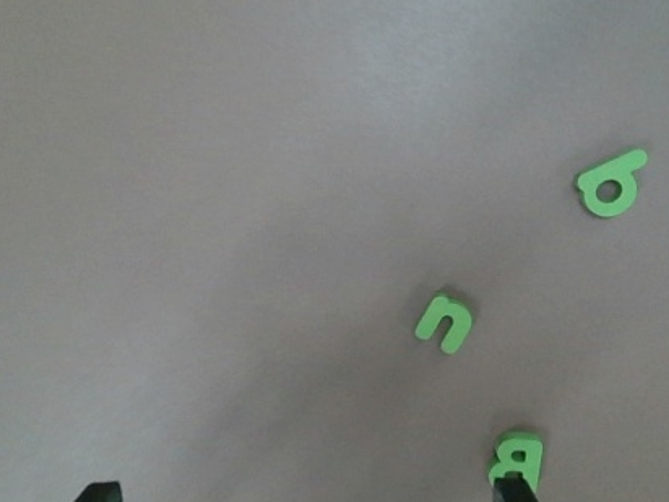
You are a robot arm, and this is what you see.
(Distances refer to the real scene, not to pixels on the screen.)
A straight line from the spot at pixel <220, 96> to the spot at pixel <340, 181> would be 7.1 cm long.
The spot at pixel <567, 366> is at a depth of 31.1 cm.
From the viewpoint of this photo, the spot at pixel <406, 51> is 29.2 cm away.
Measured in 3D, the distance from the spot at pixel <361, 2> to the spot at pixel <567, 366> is 20.3 cm.
